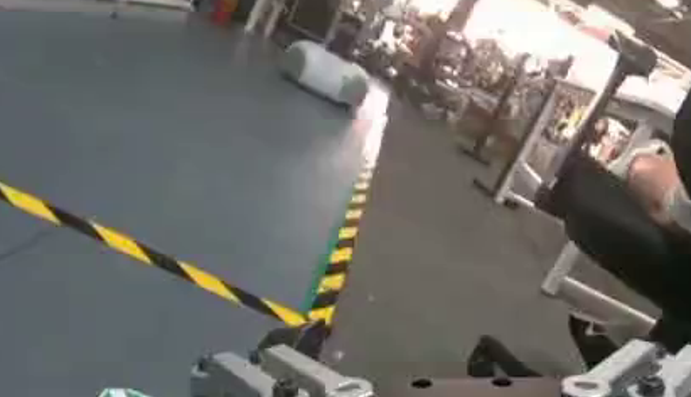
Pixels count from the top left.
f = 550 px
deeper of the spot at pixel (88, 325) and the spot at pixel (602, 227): The spot at pixel (88, 325)
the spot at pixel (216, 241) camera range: 118.0 cm
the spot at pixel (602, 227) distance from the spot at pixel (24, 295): 77.1 cm
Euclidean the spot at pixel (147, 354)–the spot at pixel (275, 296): 31.6 cm
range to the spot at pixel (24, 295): 80.5 cm
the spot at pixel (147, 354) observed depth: 79.1 cm
